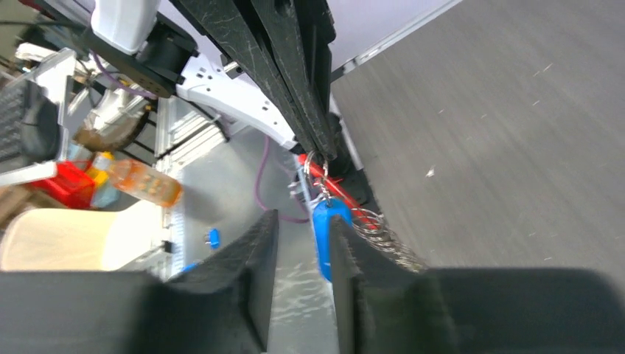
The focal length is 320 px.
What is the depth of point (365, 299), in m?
0.065
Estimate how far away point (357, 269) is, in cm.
8.2
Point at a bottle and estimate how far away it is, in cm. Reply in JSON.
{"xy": [135, 178], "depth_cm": 73.6}
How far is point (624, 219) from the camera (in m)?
0.382
